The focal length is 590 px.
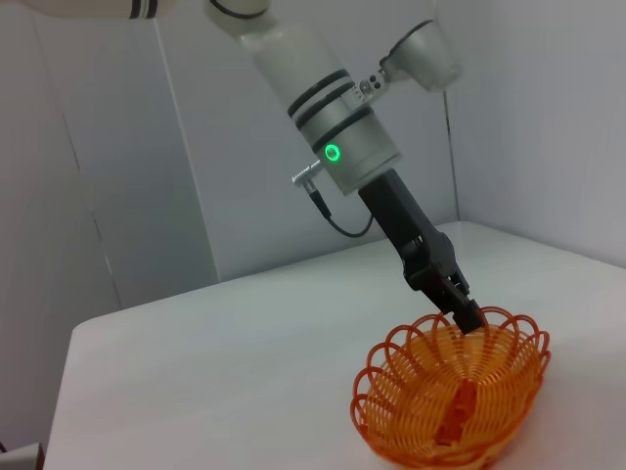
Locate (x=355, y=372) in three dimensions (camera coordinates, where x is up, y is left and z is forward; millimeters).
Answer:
(-119, -32, 516)

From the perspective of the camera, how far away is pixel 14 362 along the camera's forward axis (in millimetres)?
1112

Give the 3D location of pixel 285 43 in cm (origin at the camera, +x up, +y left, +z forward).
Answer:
(13.7, 2.4, 42.2)

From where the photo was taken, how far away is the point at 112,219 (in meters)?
1.099

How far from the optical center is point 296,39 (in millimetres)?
422

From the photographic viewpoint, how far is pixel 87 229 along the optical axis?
1.093m

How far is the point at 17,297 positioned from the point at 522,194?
0.889 metres

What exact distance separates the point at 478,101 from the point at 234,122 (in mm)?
340

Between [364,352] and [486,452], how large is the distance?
0.194 meters

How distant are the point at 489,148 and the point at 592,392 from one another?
0.459 meters

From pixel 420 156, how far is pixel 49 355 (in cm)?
78.1

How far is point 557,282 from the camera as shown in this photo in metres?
0.630

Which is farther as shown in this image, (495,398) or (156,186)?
(156,186)

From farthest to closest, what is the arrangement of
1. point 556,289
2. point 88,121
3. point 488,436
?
point 88,121, point 556,289, point 488,436

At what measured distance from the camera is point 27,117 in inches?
40.25

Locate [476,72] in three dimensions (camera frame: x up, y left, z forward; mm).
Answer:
(222, -214, 811)

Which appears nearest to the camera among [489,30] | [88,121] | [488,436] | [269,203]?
[488,436]

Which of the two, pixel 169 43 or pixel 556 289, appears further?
pixel 169 43

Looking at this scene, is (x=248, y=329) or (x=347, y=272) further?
(x=347, y=272)

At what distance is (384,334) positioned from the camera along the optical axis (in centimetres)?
58.1

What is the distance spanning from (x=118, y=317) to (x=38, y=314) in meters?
0.423

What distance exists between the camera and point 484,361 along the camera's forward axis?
17.51 inches

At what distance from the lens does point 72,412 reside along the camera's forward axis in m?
0.542
